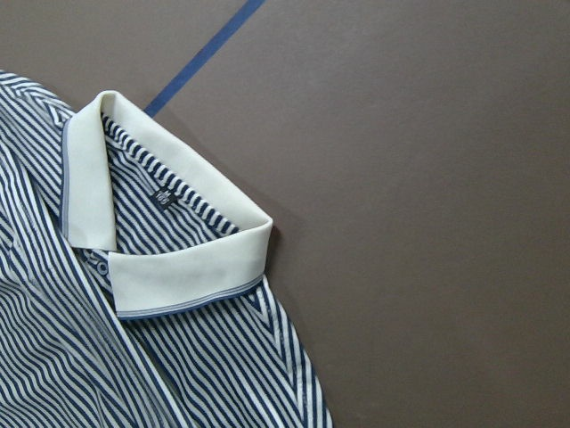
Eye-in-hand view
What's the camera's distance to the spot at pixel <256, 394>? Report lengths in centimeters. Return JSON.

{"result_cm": 27}

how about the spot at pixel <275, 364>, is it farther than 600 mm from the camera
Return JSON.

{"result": false}

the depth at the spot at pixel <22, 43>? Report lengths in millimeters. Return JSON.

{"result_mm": 343}

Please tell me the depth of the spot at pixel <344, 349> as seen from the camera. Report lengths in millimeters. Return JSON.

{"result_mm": 263}

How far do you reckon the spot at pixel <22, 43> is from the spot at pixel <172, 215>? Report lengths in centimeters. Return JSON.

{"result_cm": 21}

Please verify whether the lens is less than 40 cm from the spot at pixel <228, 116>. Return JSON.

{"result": true}

